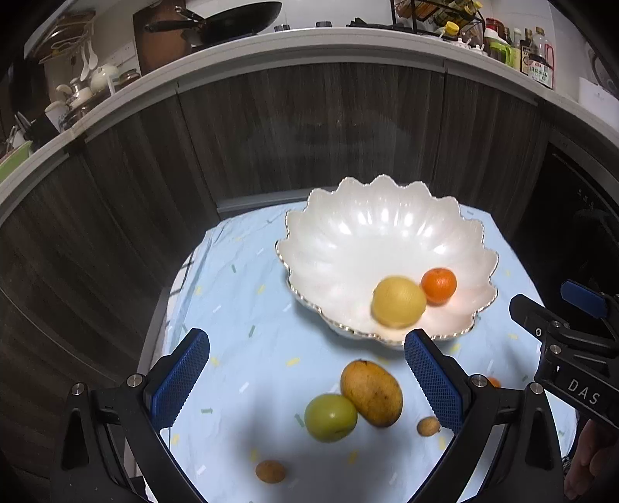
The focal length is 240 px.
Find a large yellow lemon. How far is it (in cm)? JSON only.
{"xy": [398, 301], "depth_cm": 22.5}
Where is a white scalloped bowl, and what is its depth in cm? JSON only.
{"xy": [358, 235], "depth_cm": 35.9}
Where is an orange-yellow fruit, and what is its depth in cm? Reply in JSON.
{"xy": [439, 283], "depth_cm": 24.5}
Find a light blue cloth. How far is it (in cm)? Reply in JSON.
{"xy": [276, 355], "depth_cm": 25.0}
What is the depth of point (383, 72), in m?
0.347
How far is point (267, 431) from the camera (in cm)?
19.3
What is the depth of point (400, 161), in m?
0.506
